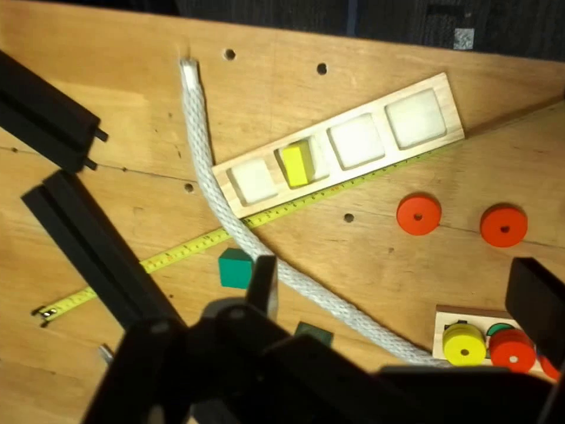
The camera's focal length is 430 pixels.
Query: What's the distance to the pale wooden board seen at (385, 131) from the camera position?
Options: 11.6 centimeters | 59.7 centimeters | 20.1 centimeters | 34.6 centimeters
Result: 34.6 centimeters
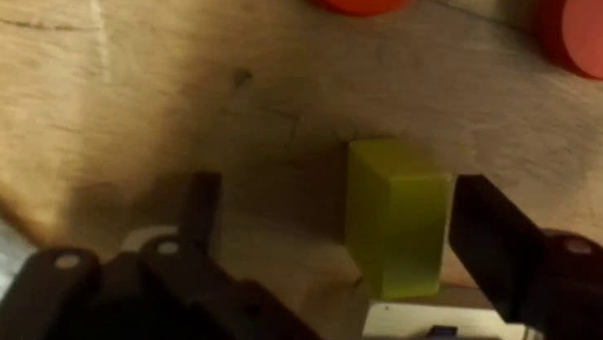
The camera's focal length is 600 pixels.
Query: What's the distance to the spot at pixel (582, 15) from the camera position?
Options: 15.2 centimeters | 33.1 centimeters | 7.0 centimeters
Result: 15.2 centimeters
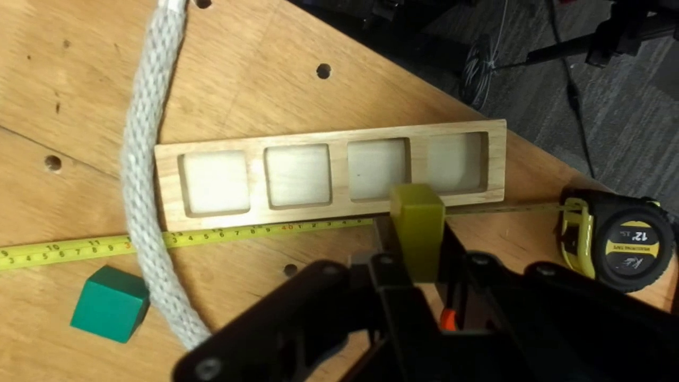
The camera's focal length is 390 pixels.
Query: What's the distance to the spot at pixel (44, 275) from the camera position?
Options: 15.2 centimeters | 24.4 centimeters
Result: 24.4 centimeters
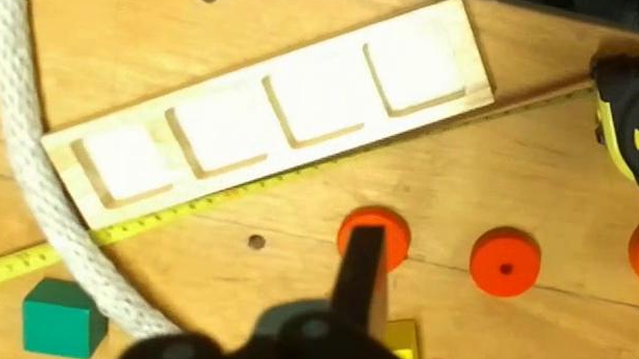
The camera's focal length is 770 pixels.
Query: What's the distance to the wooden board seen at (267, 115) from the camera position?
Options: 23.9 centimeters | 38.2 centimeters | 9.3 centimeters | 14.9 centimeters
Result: 38.2 centimeters
